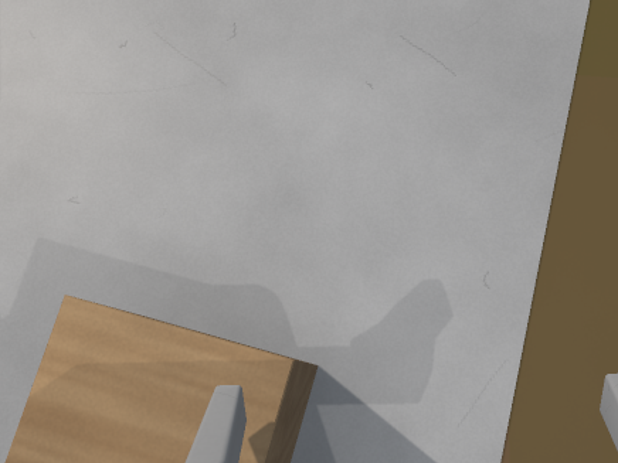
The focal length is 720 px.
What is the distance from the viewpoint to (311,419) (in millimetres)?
197

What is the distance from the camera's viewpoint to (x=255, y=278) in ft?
0.68

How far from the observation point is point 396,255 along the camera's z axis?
0.669 feet

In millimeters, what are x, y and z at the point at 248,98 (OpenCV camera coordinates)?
(-18, -40, 219)

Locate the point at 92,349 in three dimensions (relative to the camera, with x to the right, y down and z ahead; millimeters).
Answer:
(-45, 25, 155)

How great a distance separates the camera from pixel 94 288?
0.21 m

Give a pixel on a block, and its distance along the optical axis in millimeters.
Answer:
(136, 436), 150 millimeters

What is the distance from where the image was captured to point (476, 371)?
195mm

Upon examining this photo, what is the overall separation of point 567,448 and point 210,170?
5.00 inches

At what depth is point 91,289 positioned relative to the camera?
0.695 ft

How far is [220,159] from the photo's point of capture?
0.22 metres

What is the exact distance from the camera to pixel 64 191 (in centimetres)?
21.9
